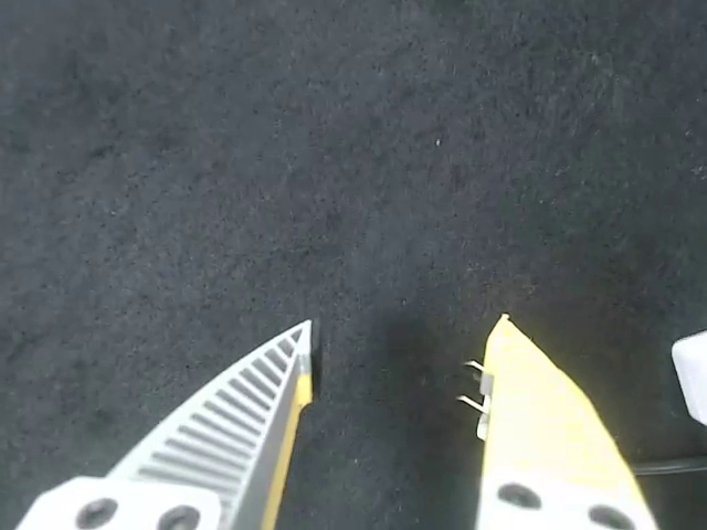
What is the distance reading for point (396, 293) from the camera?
173 mm

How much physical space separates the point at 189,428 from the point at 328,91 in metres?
0.12

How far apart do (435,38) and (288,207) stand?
0.252ft

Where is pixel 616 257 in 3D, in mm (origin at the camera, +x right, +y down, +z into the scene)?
(96, 0, 177)

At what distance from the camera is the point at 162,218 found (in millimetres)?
169

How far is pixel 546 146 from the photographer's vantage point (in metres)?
0.17

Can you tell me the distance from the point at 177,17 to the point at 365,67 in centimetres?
6.5

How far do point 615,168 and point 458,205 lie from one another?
2.24 inches

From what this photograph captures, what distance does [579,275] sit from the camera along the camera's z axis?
176 millimetres

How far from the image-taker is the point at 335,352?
0.17 meters

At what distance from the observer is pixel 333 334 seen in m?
0.17

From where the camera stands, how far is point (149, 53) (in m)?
0.17

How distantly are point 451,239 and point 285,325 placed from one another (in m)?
0.06

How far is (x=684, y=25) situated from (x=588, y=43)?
1.47 inches

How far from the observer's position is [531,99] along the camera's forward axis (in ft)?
0.57

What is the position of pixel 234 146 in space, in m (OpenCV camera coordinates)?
(-0.036, -0.038, 0.170)

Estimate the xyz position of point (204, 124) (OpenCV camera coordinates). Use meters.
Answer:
(-0.046, -0.045, 0.169)

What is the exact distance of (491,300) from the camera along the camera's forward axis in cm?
17.4
